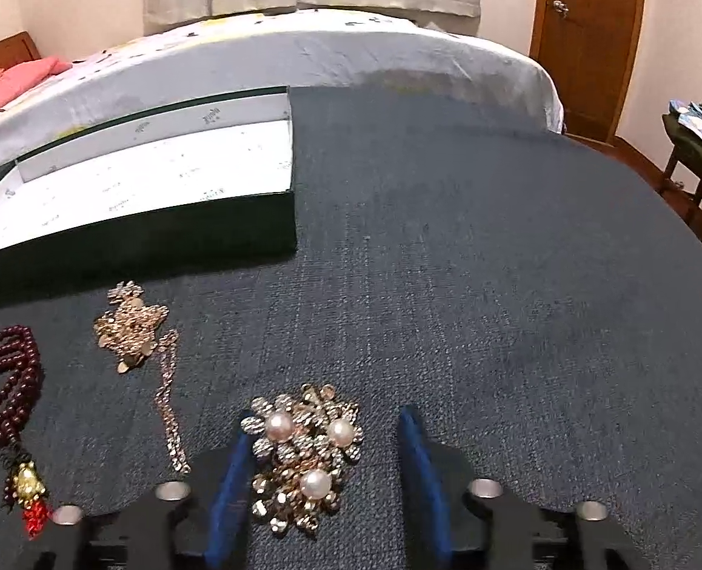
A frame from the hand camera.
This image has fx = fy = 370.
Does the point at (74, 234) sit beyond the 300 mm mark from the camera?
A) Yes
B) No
B
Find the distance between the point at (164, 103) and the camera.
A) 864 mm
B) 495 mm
B
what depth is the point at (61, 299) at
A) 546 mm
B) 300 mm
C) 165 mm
C
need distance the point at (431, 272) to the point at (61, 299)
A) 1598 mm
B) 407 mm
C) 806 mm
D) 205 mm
D
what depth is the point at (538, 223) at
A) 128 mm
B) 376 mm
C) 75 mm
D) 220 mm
D
